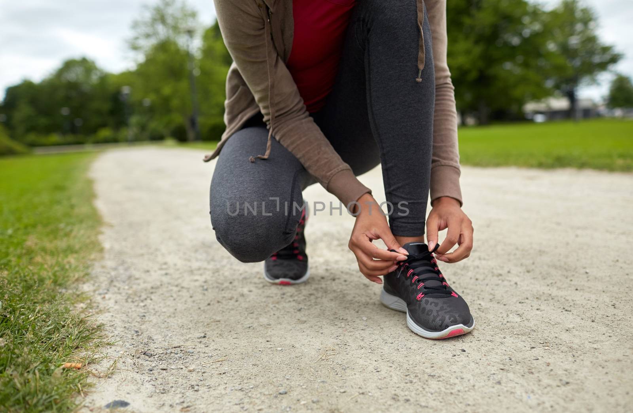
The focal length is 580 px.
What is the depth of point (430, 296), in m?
1.020
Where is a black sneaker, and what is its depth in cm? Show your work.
Location: (426, 296)
Opposite edges: (399, 262), (456, 335)
Apparent size = sqrt((456 - 399)**2 + (335 - 262)**2) = 93 px
Actual size ~ 16.6 cm
Depth = focal length * actual size / apparent size = 580 * 16.6 / 93 = 103.5 cm
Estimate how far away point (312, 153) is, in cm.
111.2
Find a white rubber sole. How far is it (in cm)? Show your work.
Location: (416, 328)
Opposite edges: (380, 300), (470, 332)
Apparent size = sqrt((470 - 380)**2 + (332 - 300)**2) = 96 px
Actual size ~ 16.8 cm
Depth = focal length * actual size / apparent size = 580 * 16.8 / 96 = 101.5 cm
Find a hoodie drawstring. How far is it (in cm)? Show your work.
Location: (270, 87)
Opposite edges: (266, 158), (270, 9)
Apparent size = sqrt((270 - 266)**2 + (158 - 9)**2) = 149 px
Actual size ~ 28.5 cm
Depth = focal length * actual size / apparent size = 580 * 28.5 / 149 = 110.9 cm
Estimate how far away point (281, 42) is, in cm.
112.8
